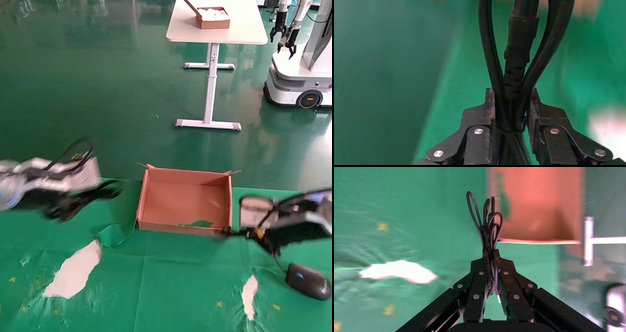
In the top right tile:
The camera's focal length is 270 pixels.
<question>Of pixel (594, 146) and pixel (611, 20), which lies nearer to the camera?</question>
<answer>pixel (594, 146)</answer>
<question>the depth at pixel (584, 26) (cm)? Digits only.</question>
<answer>29.7</answer>
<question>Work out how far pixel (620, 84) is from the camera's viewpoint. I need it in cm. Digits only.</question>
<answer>27.8</answer>
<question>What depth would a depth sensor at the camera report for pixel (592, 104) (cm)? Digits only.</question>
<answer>29.1</answer>
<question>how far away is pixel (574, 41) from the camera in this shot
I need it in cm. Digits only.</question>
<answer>30.3</answer>
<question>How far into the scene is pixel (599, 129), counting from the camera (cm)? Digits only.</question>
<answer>28.7</answer>
